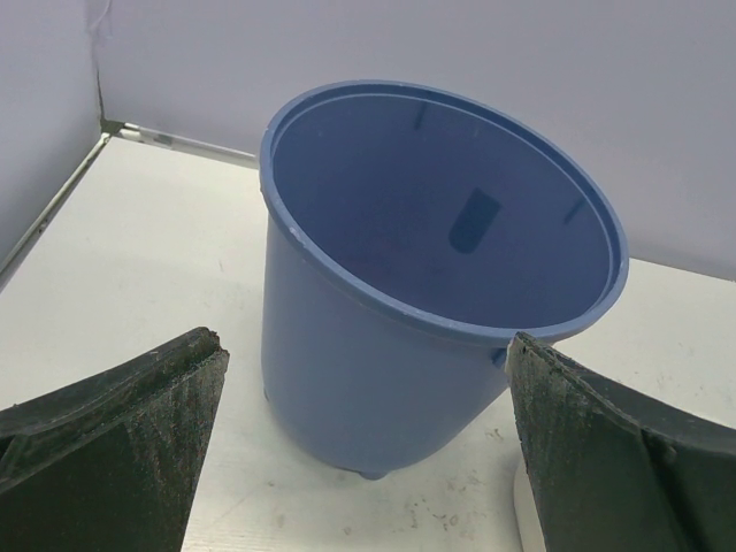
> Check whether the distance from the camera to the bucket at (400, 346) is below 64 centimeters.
Yes
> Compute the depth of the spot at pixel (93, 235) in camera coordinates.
It's about 56.5 centimeters away.
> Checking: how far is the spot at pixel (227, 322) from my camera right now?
Roughly 53.3 centimeters.
